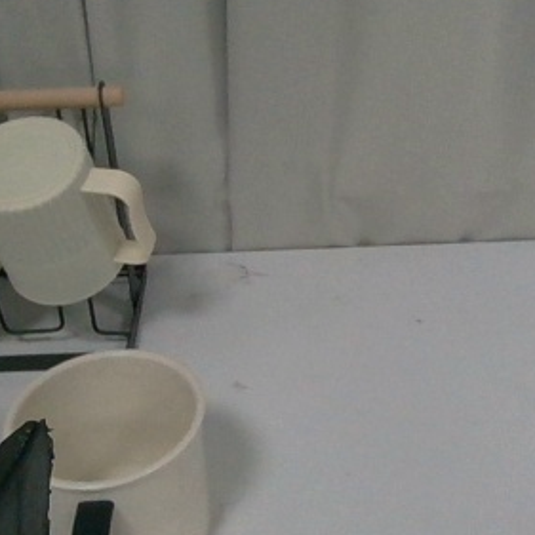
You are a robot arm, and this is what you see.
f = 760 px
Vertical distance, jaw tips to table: 26.2 centimeters
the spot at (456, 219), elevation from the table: 2.9 centimeters
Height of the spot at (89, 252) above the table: 9.9 centimeters
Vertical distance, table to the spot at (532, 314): 0.0 centimeters
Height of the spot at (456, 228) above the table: 1.7 centimeters
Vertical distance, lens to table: 33.3 centimeters
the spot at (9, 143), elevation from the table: 17.0 centimeters
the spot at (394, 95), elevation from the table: 14.9 centimeters
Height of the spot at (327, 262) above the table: 0.0 centimeters
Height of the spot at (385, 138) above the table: 11.2 centimeters
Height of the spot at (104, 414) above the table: 5.3 centimeters
